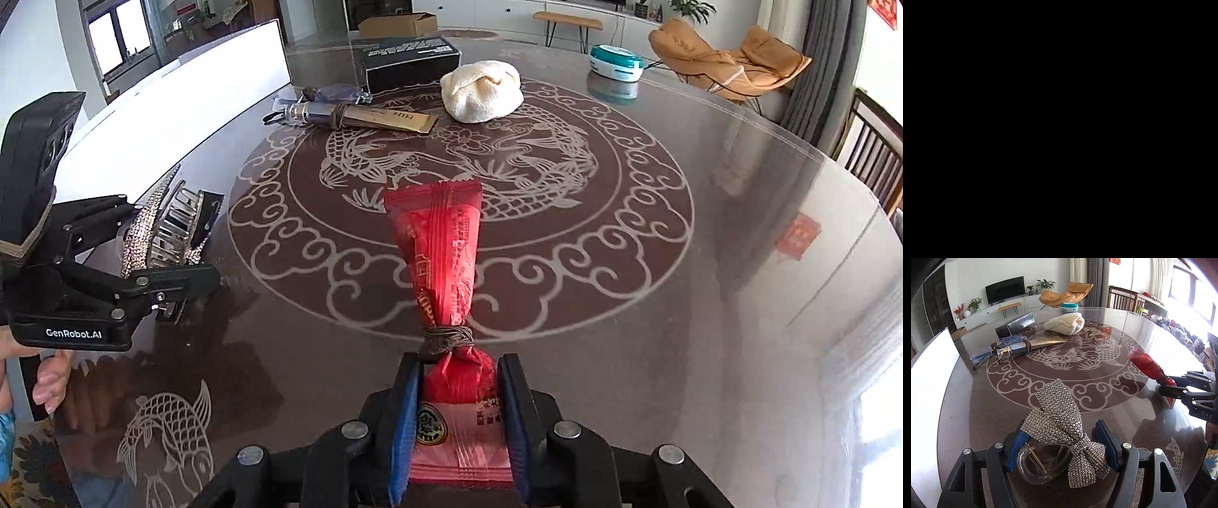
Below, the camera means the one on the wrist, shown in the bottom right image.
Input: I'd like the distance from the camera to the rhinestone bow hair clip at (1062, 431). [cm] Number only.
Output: 8.2
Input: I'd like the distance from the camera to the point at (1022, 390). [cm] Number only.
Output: 16.0
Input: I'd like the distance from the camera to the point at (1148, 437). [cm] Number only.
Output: 11.2
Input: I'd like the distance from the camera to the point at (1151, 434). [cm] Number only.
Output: 11.3
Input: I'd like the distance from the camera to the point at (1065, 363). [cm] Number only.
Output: 19.3
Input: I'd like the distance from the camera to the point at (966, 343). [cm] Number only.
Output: 30.1
